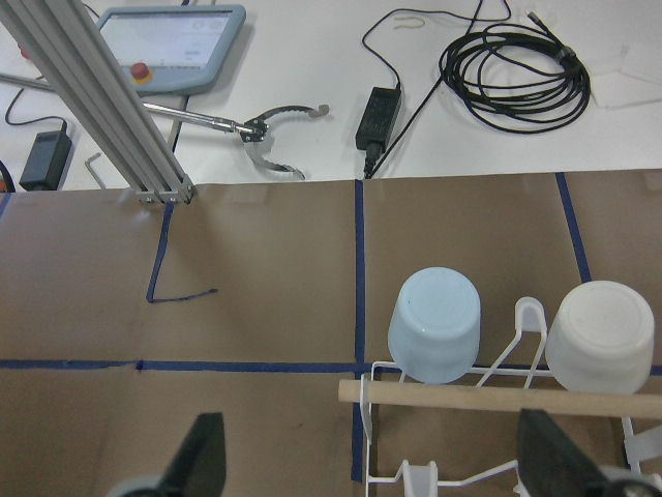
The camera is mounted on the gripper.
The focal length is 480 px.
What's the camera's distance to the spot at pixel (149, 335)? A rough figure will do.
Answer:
Estimated at 0.53 metres.
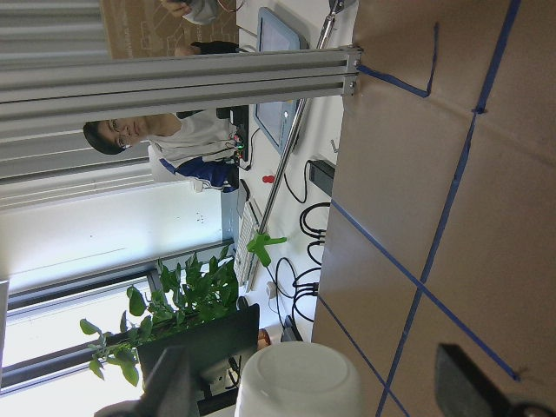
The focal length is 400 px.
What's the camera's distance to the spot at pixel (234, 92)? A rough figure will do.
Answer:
Estimated at 0.51 metres.
